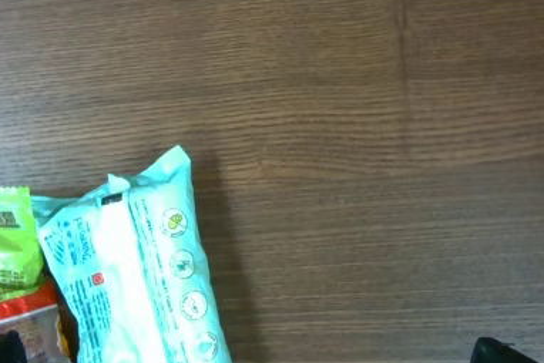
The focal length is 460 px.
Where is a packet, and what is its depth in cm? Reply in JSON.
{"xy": [118, 238], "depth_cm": 20.7}
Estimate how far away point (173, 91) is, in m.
0.236
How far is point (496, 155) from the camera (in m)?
0.231
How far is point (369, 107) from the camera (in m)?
0.233
